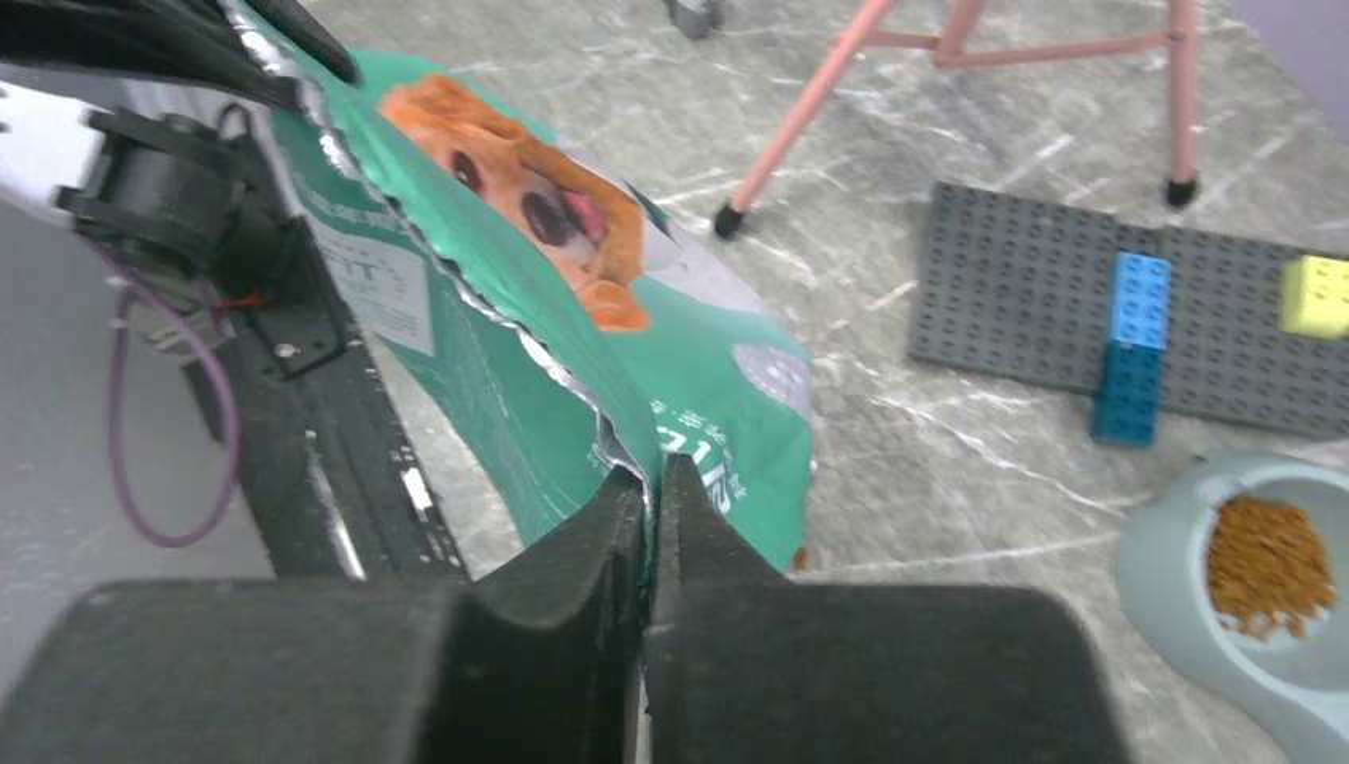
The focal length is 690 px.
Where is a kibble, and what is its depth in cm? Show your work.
Location: (1271, 580)
Endpoints: (1271, 502), (1271, 634)
Size in pixels = 634 − 502 = 132 px
Actual size ≈ 8.3 cm
Depth = focal length × actual size ÷ size in pixels = 690 × 8.3 ÷ 132 = 43.4 cm
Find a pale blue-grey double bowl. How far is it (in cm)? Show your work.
Location: (1281, 677)
Endpoints: (1232, 452), (1232, 701)
Size in pixels = 701 − 452 = 249 px
Actual size ≈ 15.0 cm
Depth = focal length × actual size ÷ size in pixels = 690 × 15.0 ÷ 249 = 41.6 cm
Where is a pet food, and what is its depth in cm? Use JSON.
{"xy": [597, 350], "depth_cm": 14.5}
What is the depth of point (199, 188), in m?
0.403
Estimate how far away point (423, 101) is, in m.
0.235
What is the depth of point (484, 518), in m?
0.478
